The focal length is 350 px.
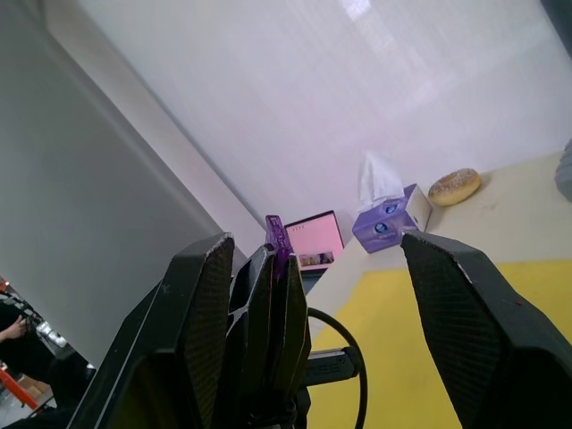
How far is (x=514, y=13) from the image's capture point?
0.582 meters

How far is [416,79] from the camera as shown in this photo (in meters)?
0.767

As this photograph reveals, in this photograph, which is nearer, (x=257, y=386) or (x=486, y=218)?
(x=257, y=386)

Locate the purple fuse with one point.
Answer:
[277,241]

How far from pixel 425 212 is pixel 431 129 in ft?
0.853

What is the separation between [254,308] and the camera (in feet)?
0.330

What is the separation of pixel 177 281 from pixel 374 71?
860 millimetres

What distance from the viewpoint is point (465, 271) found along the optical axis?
0.230ft

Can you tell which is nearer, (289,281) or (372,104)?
(289,281)

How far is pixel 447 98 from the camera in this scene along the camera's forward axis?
2.449 ft

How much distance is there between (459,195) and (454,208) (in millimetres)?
27

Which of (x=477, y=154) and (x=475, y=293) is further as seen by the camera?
(x=477, y=154)

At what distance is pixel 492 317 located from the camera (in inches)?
2.40

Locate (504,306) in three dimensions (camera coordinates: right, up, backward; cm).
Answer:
(3.9, -1.6, -6.3)

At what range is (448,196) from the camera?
0.641 m

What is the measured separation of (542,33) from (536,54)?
0.109 ft

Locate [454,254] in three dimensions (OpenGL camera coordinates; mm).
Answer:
(36, -9, -75)

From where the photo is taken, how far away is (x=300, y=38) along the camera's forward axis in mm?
892
